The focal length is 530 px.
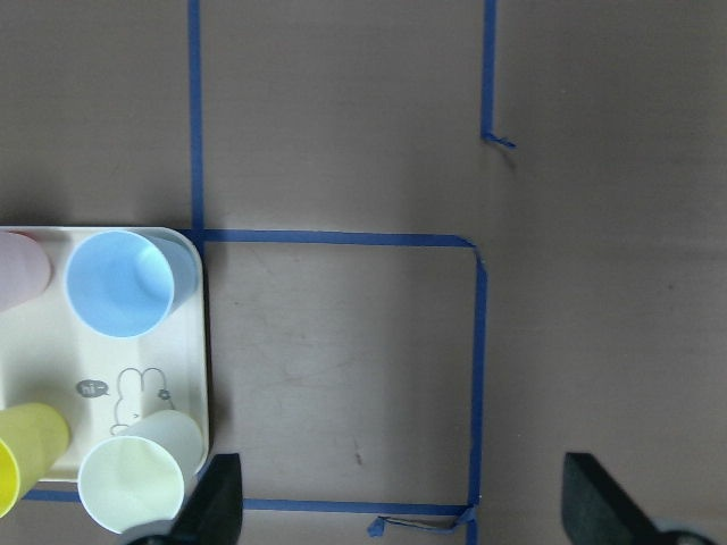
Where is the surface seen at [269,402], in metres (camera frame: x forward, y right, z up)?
(0.461, -0.084, -0.112)

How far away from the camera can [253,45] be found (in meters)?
0.430

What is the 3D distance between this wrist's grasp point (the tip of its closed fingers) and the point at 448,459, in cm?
32.5

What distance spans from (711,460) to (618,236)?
0.709 feet

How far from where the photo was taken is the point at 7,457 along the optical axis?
1.445 ft

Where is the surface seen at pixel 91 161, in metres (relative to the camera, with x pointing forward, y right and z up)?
(0.441, -0.230, 0.095)

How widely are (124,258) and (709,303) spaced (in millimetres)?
490

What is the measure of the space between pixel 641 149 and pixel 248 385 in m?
0.386

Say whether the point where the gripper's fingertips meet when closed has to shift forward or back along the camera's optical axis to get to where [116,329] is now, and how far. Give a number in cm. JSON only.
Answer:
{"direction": "forward", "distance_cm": 22.2}

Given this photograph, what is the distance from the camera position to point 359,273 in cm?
44.7

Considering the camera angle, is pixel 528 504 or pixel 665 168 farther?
pixel 528 504

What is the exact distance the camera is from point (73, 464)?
1.536 ft

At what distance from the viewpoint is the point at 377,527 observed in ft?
1.540

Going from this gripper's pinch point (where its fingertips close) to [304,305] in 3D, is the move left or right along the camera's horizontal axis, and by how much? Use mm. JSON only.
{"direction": "left", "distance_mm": 65}

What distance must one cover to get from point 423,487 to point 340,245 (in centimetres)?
22.6

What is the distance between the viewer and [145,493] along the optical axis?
0.428 m

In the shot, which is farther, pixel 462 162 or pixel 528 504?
pixel 528 504

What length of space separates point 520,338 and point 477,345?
0.122 feet

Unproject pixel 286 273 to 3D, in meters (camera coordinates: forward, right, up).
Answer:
(0.448, -0.068, 0.001)

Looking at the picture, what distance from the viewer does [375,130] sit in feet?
1.427

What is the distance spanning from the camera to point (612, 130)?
1.418ft

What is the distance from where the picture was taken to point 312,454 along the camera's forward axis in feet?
1.524

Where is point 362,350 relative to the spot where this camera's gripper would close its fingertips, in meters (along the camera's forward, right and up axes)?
(0.294, -0.015, -0.008)

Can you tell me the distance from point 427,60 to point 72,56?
0.958 ft
